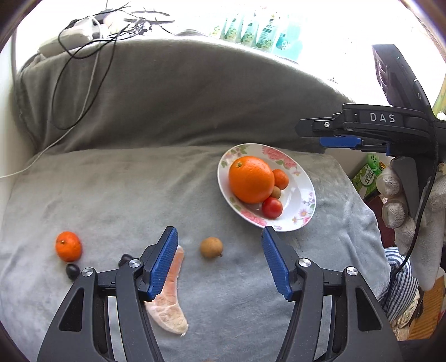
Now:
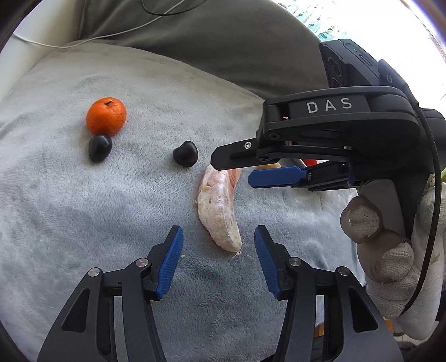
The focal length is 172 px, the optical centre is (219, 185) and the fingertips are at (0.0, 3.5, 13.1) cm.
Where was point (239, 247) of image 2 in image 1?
[183, 330]
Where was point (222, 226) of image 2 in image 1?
[160, 321]
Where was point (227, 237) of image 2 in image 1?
[168, 327]
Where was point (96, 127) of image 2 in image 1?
[65, 259]
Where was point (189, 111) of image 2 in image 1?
[128, 213]
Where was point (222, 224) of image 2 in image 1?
[159, 320]
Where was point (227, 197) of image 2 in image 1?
[163, 296]
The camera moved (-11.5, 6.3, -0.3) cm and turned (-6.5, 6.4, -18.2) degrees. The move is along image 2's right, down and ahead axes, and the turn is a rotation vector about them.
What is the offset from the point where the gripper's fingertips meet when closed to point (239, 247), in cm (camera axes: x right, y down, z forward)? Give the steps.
In image 1: (183, 330)
Lens distortion: too large to triangulate
Depth by eye ≈ 14.0 cm
Right of the camera ≈ 1.7 cm
Down from the camera ≈ 5.4 cm
Offset = (right, down, depth) - fingertips = (1.7, 5.4, 14.0) - (0.0, 3.5, 13.1) = (1.7, 1.9, 0.9) cm
Between the fingers? no
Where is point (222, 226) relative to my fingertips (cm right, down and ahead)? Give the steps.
In image 1: (160, 321)
Lens distortion: too large to triangulate
Depth by eye ≈ 13.2 cm
Right of the camera = (x - centre x) × depth / focal length = (222 - 219) × 13.2 / 172 = 0.2 cm
Down from the camera = (y - centre y) × depth / focal length = (226 - 185) × 13.2 / 172 = 3.1 cm
Offset = (right, down, depth) - fingertips = (0.2, 3.1, 13.2) - (0.0, 3.5, 13.1) = (0.2, -0.4, 0.1) cm
Between the fingers? yes
